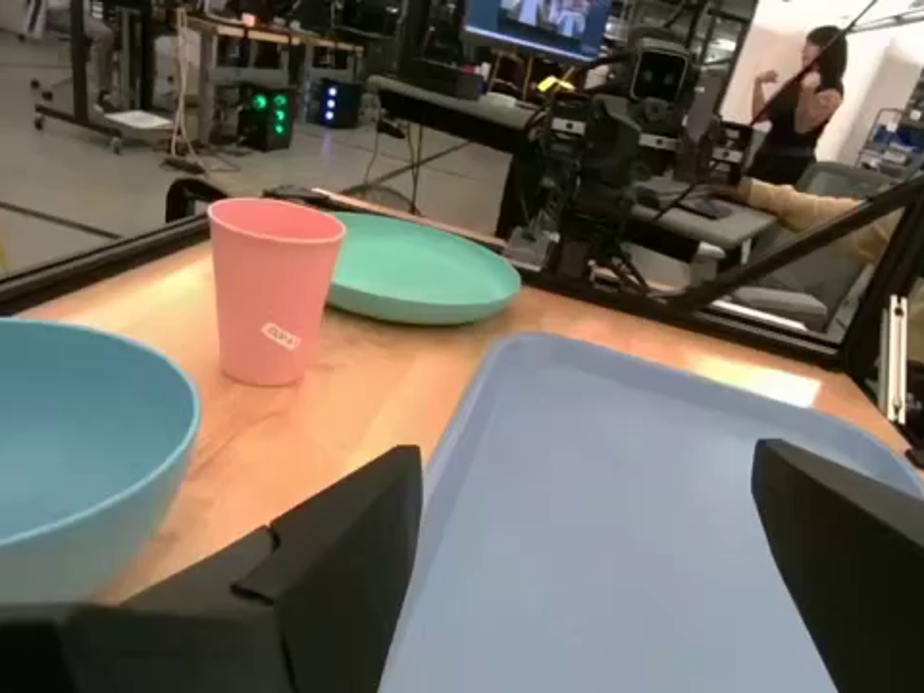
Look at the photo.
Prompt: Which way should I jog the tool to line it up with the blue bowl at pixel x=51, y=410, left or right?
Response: left

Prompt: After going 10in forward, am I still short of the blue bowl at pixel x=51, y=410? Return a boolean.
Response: false

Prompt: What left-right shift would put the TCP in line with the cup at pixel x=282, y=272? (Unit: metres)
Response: left: 0.158m

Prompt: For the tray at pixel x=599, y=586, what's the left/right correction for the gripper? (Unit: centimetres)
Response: right: 2.9cm

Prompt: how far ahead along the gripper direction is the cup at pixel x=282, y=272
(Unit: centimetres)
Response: ~27.2cm

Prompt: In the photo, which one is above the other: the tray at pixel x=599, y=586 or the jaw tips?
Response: the jaw tips

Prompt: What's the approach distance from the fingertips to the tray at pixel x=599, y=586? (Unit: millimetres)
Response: ~172mm

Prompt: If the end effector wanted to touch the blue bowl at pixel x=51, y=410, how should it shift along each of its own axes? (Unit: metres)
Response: left: 0.230m / down: 0.067m / forward: 0.162m

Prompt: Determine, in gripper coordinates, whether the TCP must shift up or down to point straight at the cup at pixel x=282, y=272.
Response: down

